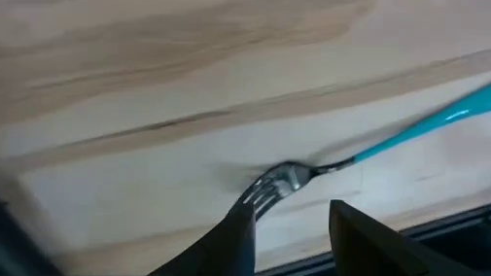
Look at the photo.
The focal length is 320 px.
finger-to-tines at (273, 181) gap - 9.7 centimeters.
